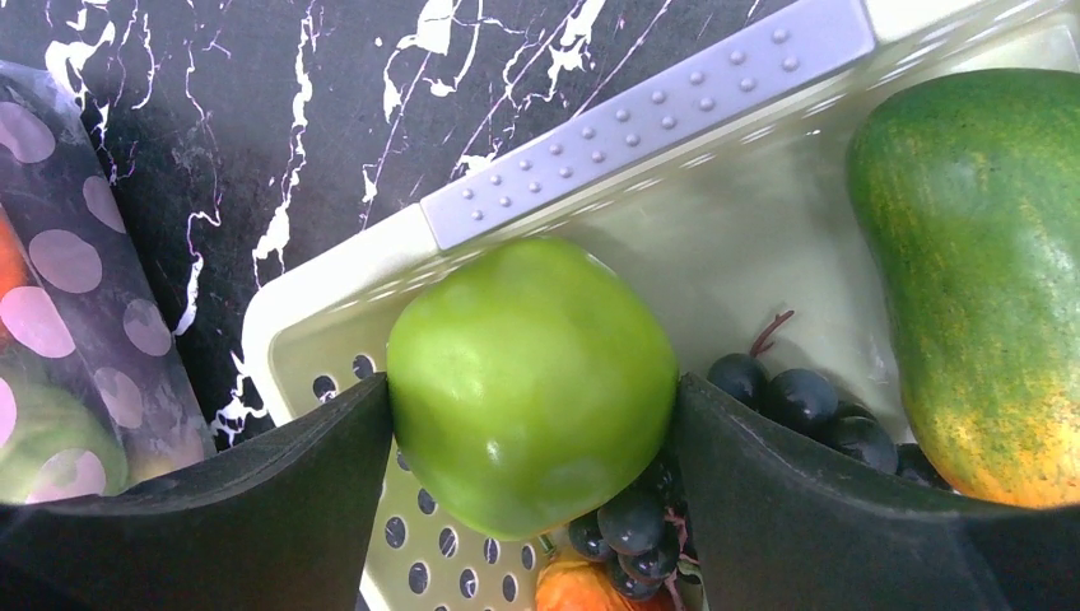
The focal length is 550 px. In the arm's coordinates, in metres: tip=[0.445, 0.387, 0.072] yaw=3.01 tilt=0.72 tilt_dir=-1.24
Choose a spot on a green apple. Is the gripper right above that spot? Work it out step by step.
Green apple: pixel (531, 369)
Where the gripper would land: (533, 381)
Error right in the image ≈ 0.009 m
Error up in the image ≈ 0.013 m
Image right, in the arm's axes = (cos(yaw), sin(yaw)) = (cos(3.01), sin(3.01)) = (-0.991, 0.131)
Image up, in the arm's axes = (-sin(yaw), cos(yaw)) = (-0.131, -0.991)
Move = error right × image right + error up × image up = 0.009 × (-0.991, 0.131) + 0.013 × (-0.131, -0.991) = (-0.011, -0.012) m
Goal = tip + move = (0.445, 0.387) + (-0.011, -0.012) = (0.434, 0.375) m
Length of the move = √((-0.011)² + (-0.012)²) = 0.016 m
Lined up (within 0.02 m)? 0.016 < 0.02, so yes
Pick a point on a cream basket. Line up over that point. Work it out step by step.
Cream basket: pixel (293, 331)
Where the gripper would land: (533, 381)
Error right in the image ≈ -0.049 m
Error up in the image ≈ 0.019 m
Image right, in the arm's axes = (cos(yaw), sin(yaw)) = (cos(3.01), sin(3.01)) = (-0.991, 0.131)
Image up, in the arm's axes = (-sin(yaw), cos(yaw)) = (-0.131, -0.991)
Move = error right × image right + error up × image up = -0.049 × (-0.991, 0.131) + 0.019 × (-0.131, -0.991) = (0.046, -0.025) m
Goal = tip + move = (0.445, 0.387) + (0.046, -0.025) = (0.491, 0.362) m
Length of the move = √(0.046² + (-0.025)²) = 0.052 m
Lined up before moving (within 0.02 m)? 0.052 ≥ 0.02, so no
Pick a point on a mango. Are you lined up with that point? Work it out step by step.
Mango: pixel (981, 281)
Where the gripper would land: (533, 381)
Error right in the image ≈ 0.094 m
Error up in the image ≈ 0.035 m
Image right, in the arm's axes = (cos(yaw), sin(yaw)) = (cos(3.01), sin(3.01)) = (-0.991, 0.131)
Image up, in the arm's axes = (-sin(yaw), cos(yaw)) = (-0.131, -0.991)
Move = error right × image right + error up × image up = 0.094 × (-0.991, 0.131) + 0.035 × (-0.131, -0.991) = (-0.098, -0.022) m
Goal = tip + move = (0.445, 0.387) + (-0.098, -0.022) = (0.347, 0.365) m
Length of the move = √((-0.098)² + (-0.022)²) = 0.100 m
Lined up (within 0.02 m)? 0.100 ≥ 0.02, so no
